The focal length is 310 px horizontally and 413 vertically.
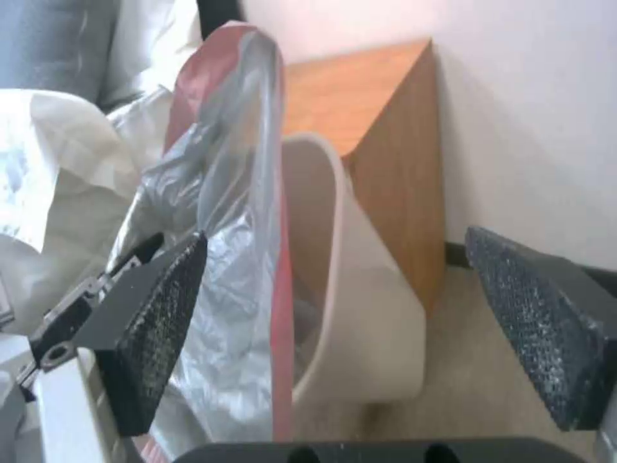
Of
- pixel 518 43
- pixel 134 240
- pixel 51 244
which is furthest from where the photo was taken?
pixel 518 43

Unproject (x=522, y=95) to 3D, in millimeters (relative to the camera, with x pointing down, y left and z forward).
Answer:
(-187, -392, 570)

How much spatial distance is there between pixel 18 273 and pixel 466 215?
2.669 ft

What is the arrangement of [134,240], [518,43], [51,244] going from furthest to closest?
1. [518,43]
2. [51,244]
3. [134,240]

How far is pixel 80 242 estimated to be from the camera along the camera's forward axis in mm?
392

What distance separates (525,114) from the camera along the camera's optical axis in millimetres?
582

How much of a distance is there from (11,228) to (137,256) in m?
0.205

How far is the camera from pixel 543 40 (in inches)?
20.30

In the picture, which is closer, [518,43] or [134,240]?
[134,240]

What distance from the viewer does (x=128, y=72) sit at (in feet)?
1.615

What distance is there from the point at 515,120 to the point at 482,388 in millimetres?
398

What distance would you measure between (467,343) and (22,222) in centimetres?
77.1

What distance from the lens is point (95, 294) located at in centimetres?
24.7

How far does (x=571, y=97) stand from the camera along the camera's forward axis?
531mm

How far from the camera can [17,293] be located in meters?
0.353

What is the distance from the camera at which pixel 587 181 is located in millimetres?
575

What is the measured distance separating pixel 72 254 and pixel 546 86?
76.1 cm

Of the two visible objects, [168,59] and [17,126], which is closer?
[17,126]

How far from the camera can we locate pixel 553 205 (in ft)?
2.058

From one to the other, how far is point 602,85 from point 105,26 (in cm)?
79.0

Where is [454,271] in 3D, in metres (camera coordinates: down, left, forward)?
(0.079, -0.375, 0.806)

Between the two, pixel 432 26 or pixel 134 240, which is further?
pixel 432 26

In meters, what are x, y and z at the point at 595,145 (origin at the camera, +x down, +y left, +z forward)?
(-0.112, -0.503, 0.543)
